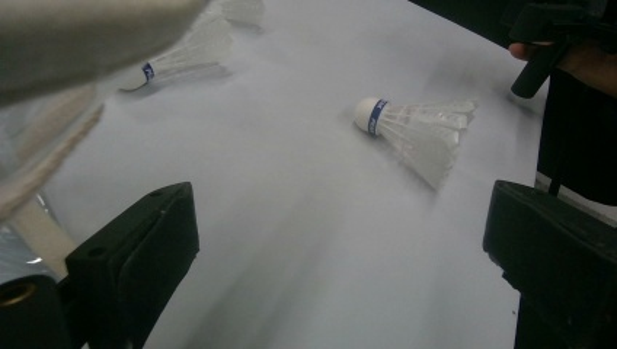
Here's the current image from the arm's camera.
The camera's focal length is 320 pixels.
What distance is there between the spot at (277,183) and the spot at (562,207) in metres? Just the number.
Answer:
0.137
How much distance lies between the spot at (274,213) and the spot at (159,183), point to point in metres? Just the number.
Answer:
0.062
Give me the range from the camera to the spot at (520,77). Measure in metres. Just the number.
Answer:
0.322
